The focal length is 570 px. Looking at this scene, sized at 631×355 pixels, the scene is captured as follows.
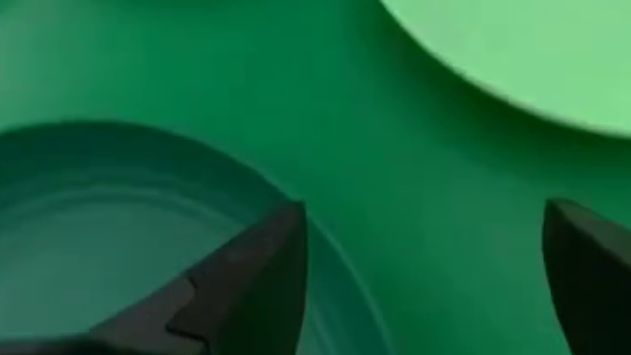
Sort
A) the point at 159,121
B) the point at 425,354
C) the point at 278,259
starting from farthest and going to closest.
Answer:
the point at 159,121, the point at 425,354, the point at 278,259

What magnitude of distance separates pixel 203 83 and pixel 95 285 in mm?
98

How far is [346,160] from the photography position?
24.2cm

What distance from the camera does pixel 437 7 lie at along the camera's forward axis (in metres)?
0.236

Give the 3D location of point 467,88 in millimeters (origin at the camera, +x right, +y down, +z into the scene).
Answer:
(67, -39, 242)

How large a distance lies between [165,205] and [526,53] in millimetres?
165

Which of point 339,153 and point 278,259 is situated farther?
point 339,153

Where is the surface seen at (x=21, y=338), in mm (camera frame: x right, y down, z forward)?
(-118, 65, 243)

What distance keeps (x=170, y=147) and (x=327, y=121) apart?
0.066m

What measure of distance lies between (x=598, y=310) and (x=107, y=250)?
21.1cm

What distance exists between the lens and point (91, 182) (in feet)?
0.826

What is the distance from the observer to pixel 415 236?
0.228 meters

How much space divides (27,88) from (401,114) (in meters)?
0.179

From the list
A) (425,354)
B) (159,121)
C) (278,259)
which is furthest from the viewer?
(159,121)

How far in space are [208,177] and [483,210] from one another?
4.41 inches

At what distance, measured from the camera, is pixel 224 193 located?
23.6 centimetres

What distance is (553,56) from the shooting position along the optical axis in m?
0.222

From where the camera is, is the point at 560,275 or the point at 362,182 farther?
the point at 362,182

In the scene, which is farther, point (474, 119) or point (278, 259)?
point (474, 119)

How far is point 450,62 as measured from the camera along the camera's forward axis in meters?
0.207

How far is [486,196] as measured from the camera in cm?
22.7

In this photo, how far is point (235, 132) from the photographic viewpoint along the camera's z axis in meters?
0.255

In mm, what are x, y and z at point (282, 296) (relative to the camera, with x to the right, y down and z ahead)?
(-5, 18, 87)
